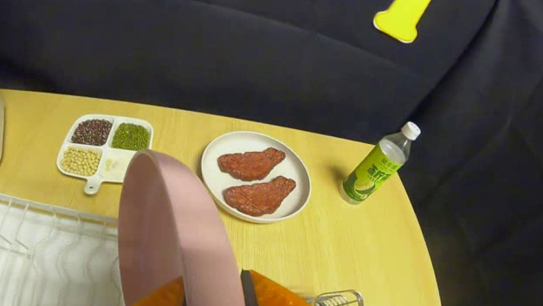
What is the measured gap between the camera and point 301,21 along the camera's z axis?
0.534 meters

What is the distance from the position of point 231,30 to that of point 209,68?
10.8cm

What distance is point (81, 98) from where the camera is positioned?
0.482 metres

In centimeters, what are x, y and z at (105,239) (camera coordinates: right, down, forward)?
(-21.0, 12.9, 30.4)

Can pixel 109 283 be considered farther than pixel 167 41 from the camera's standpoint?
No

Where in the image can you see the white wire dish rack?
[8,263]

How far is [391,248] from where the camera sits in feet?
1.628

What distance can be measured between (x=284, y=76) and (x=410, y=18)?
375mm

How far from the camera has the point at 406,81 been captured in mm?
739

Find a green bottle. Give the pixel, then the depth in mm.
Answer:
(376, 166), 473 mm

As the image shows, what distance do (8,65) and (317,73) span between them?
29.07 inches

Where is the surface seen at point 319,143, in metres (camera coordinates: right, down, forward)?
(0.109, -0.025, 0.640)

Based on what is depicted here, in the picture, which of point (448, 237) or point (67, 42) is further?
point (448, 237)

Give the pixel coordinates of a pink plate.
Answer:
[170,230]

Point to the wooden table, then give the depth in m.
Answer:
(355, 246), 0.471 m

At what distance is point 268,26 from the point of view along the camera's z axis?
0.529 metres

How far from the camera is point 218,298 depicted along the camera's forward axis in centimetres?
8.6

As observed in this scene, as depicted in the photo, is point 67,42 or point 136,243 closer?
point 136,243

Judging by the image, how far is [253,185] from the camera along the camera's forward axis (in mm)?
464

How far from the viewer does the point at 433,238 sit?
2.720ft

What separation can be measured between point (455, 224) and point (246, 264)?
763 millimetres
